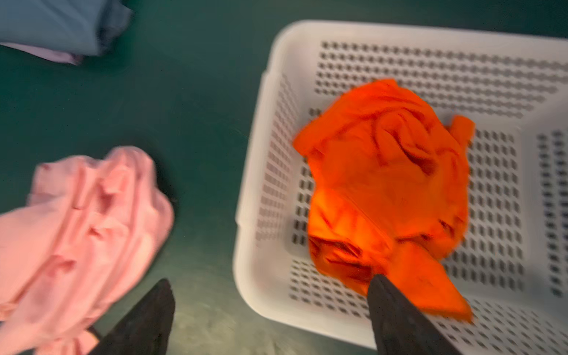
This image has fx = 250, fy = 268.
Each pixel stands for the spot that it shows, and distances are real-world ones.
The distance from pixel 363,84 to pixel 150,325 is 0.318 m.
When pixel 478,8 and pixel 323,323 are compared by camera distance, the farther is pixel 478,8.
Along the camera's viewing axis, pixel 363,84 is 0.315 m out.
